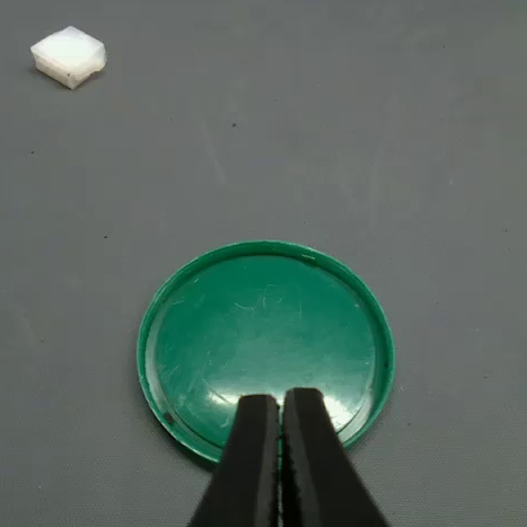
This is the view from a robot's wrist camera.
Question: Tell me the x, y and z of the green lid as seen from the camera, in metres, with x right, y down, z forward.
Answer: (0.004, 0.022, 0.247)

